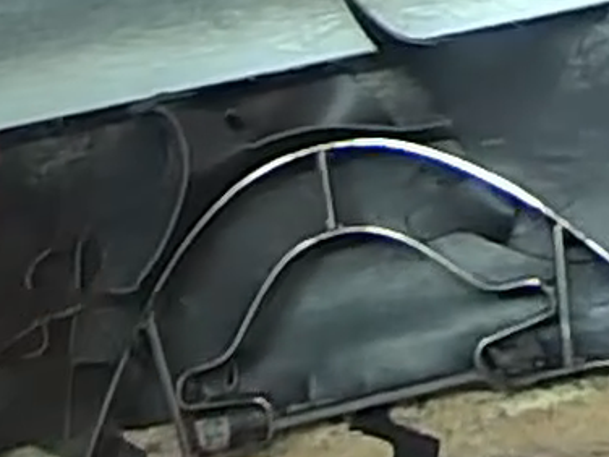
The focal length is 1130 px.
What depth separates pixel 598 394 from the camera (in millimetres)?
477

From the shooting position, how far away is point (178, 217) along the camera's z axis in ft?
1.541

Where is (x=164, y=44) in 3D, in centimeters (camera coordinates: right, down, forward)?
(-5.8, -7.6, 47.3)

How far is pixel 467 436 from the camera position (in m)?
0.489

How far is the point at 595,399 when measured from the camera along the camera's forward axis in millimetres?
477

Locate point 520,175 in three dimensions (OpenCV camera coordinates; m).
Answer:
(0.093, -0.023, 0.478)

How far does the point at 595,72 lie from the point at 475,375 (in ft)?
0.459

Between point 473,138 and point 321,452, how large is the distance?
0.504 feet

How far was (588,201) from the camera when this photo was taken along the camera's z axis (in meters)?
0.474

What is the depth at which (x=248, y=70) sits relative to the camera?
0.462 meters

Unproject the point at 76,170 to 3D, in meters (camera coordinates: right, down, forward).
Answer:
(-0.101, -0.026, 0.518)

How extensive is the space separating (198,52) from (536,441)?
0.220 meters

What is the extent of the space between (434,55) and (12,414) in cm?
24.7

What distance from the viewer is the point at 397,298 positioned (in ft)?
1.600

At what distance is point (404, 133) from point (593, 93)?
0.084 metres

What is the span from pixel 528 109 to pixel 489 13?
54 millimetres

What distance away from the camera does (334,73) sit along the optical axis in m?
0.497

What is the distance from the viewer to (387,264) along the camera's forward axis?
0.489 meters
